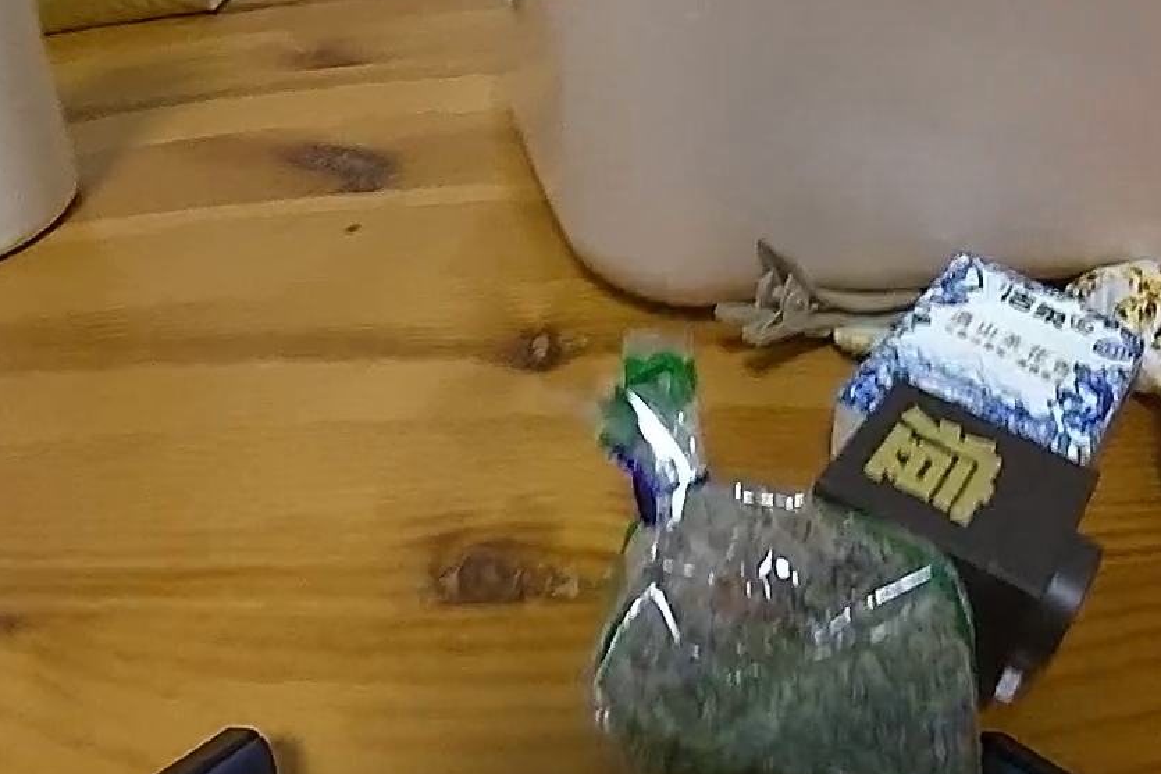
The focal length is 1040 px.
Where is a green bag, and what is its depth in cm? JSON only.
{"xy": [786, 699], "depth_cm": 12.9}
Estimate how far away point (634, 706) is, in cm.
13.7
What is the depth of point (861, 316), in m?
0.223
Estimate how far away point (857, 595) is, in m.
0.136
